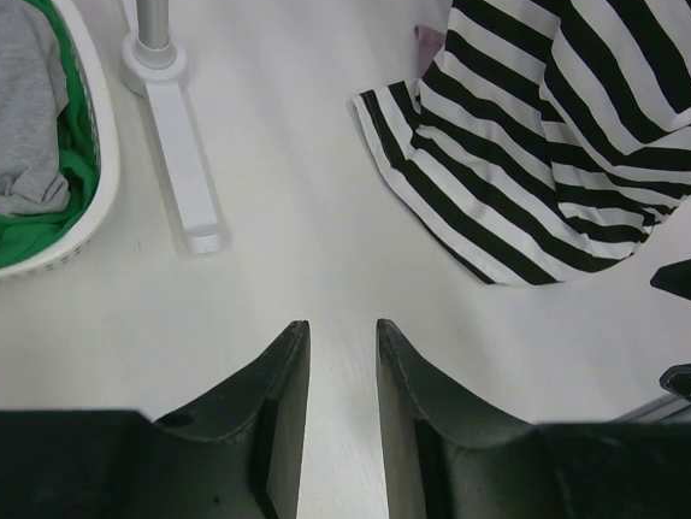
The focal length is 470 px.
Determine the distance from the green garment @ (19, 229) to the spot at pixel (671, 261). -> 66.1 centimetres.
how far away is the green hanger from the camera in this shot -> Green hanger not found.
